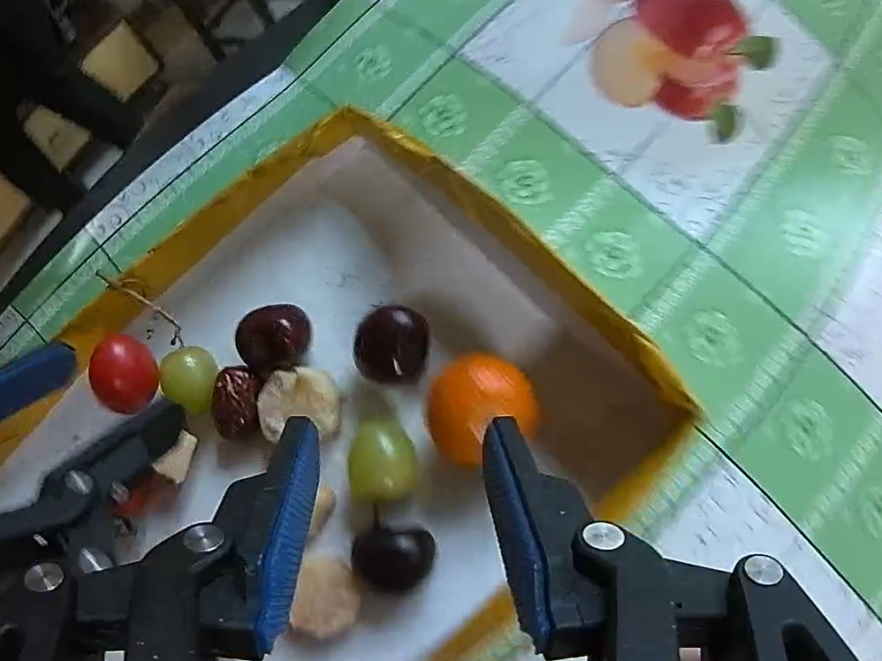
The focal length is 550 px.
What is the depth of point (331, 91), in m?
0.262
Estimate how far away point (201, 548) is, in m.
0.073
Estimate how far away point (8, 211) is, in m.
1.431
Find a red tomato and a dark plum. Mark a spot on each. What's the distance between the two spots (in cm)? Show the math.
Red tomato: at (123, 372), depth ≈ 18.0 cm
Dark plum: at (392, 341), depth ≈ 18.9 cm
Difference across the image ≈ 9.9 cm
Depth difference = 18.9 - 18.0 = 0.9 cm
Straight-line distance = √(difference across the image² + depth difference²) = √(9.9² + 0.9²) = 9.9 cm
